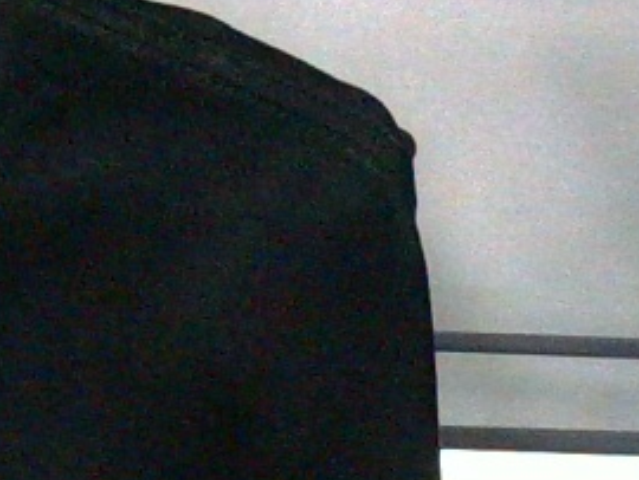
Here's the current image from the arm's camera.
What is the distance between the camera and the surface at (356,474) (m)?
0.268 m.
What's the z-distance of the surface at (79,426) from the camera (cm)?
24.7 cm.
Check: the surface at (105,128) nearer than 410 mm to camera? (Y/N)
Y.
